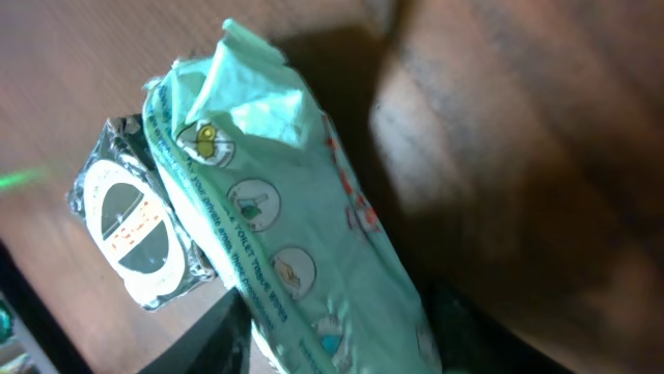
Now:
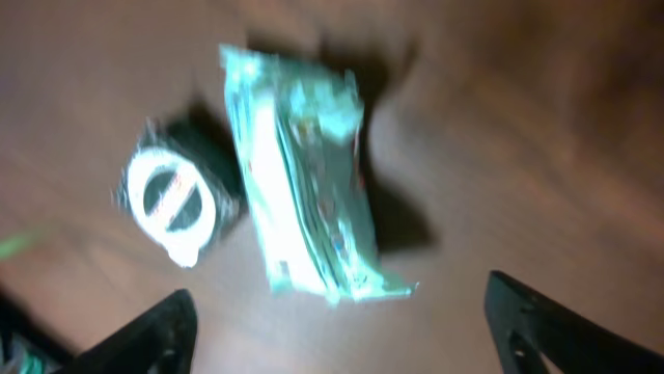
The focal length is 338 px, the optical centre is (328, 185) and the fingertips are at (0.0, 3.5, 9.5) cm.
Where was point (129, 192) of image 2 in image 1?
[84, 203]
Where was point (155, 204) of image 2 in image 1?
[112, 228]
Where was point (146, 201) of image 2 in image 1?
[104, 221]
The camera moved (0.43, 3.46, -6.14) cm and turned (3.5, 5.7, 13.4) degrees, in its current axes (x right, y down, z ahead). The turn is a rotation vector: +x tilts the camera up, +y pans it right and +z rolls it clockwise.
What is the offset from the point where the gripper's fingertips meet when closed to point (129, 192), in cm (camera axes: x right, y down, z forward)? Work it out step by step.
Match in image 1: (84, 203)
Lens distortion: small
Corrected for the turn = (84, 203) rotated by (-3.5, -5.7, -13.4) degrees = (41, 292)
Disparity in y = 292 - 192 = 100 px
Pixels from centre = 292 - 185 = 107 px
Depth = (focal length * move down - pixels from centre * move ahead) / disparity = (338 * 3.46 - 107 * (-6.14)) / 100 = (1169.48 - (-656.98)) / 100 = 1826.46 / 100 = 18.3 cm
Right of the camera = (x - centre x) * depth / focal length = (129 - 328) * 18.3 / 338 = -10.8 cm
Down from the camera = (y - centre y) * depth / focal length = (192 - 185) * 18.3 / 338 = 0.4 cm
From the fingertips = (right, down, depth) - fingertips = (-10.8, 0.4, 18.3) - (0.0, 3.5, 9.5) = (-10.8, -3.1, 8.8) cm
Between the fingers? no
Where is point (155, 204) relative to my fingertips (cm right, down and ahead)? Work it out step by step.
Match in image 1: (112, 228)
Lens distortion: small
Corrected for the turn = (112, 228) rotated by (-3.5, -5.7, -13.4) degrees = (78, 310)
Disparity in y = 310 - 204 = 106 px
Pixels from centre = 310 - 185 = 125 px
Depth = (focal length * move down - pixels from centre * move ahead) / disparity = (338 * 3.46 - 125 * (-6.14)) / 106 = (1169.48 - (-767.5)) / 106 = 1936.98 / 106 = 18.3 cm
Right of the camera = (x - centre x) * depth / focal length = (155 - 328) * 18.3 / 338 = -9.4 cm
Down from the camera = (y - centre y) * depth / focal length = (204 - 185) * 18.3 / 338 = 1.0 cm
From the fingertips = (right, down, depth) - fingertips = (-9.4, 1.0, 18.3) - (0.0, 3.5, 9.5) = (-9.4, -2.5, 8.8) cm
Between the fingers? no
